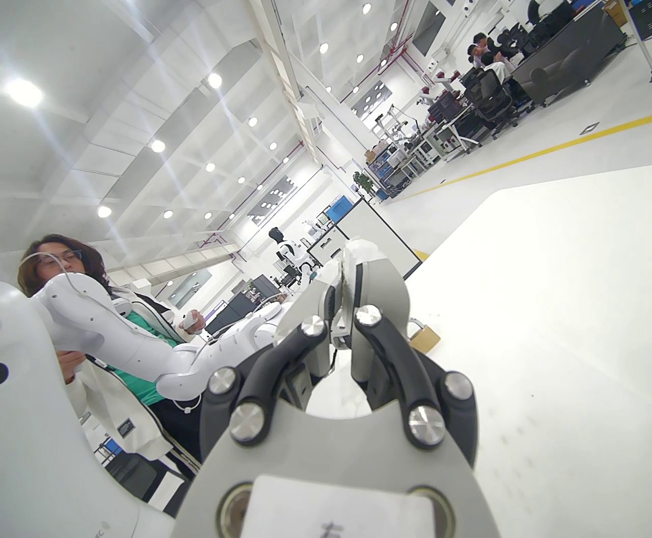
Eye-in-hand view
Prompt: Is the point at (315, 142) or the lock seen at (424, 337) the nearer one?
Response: lock seen at (424, 337)

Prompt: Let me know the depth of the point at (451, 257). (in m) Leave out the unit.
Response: 0.55

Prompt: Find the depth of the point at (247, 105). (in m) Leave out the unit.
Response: 4.50

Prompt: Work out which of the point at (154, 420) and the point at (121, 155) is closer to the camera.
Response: point at (154, 420)

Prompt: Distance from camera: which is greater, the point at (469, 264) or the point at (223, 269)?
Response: point at (223, 269)

